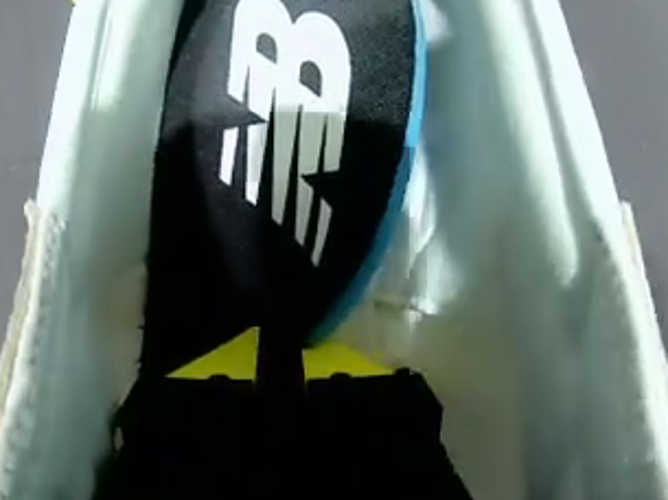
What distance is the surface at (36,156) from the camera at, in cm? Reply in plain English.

That's 13.7 centimeters.

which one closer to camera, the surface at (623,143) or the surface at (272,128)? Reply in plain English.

Going with the surface at (272,128).

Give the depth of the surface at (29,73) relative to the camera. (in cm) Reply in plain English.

The depth is 13.5 centimeters.

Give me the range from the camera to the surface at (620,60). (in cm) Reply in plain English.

It's roughly 14.4 centimeters from the lens.

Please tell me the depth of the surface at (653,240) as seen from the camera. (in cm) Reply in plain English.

Depth: 14.7 centimeters.

